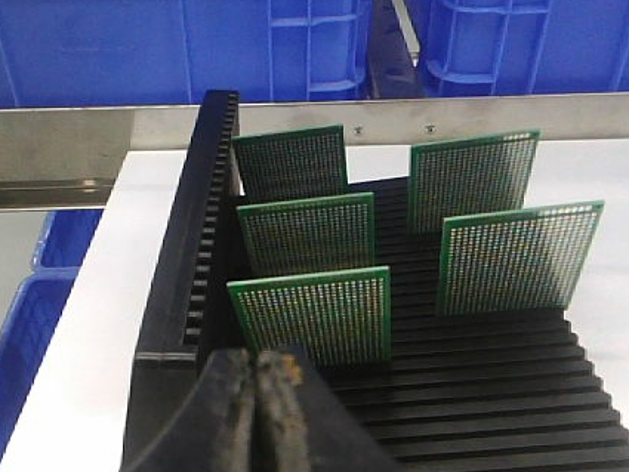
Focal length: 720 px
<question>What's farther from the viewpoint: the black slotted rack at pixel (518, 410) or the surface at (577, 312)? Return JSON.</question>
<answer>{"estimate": "surface at (577, 312)"}</answer>
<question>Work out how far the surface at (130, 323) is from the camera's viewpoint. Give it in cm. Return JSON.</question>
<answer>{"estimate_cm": 39.2}</answer>
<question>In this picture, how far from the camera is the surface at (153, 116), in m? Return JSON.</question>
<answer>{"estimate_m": 0.568}</answer>
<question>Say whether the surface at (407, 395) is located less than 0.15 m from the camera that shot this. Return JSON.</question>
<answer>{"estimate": false}</answer>
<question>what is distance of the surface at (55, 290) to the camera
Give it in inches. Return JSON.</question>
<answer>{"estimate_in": 38.3}</answer>
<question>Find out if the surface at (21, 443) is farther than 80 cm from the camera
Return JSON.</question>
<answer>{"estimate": false}</answer>
